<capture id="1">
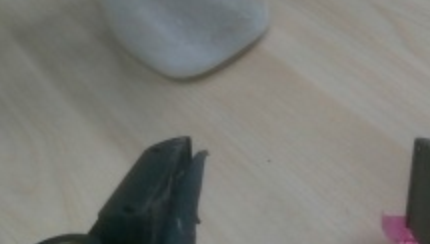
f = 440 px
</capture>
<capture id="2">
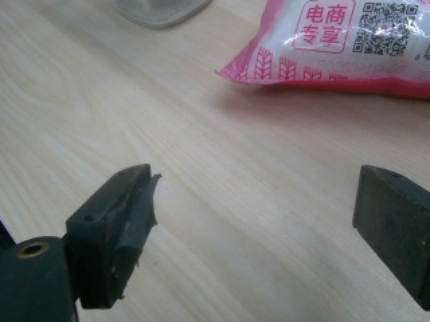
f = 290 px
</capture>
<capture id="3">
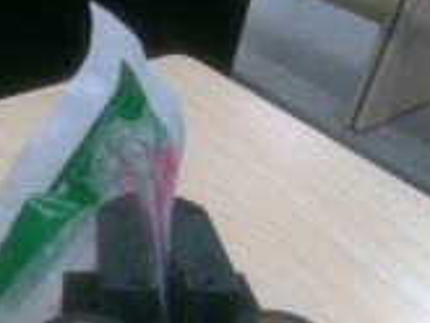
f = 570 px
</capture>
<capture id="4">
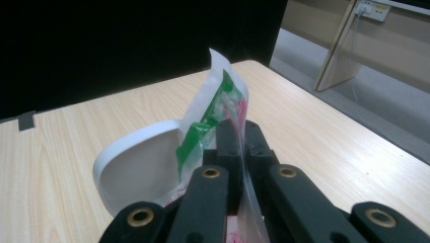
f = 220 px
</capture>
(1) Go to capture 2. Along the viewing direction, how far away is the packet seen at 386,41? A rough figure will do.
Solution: 13 cm
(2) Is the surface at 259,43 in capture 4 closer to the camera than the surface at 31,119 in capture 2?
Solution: no
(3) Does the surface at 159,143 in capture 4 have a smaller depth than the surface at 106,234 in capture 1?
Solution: no
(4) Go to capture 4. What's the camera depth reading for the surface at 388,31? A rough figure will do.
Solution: 128 cm
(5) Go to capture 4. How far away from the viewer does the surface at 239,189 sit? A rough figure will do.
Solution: 8 cm
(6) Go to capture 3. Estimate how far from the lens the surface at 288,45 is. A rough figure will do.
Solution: 235 cm
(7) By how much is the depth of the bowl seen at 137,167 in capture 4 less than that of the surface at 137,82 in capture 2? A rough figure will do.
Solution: 4 cm
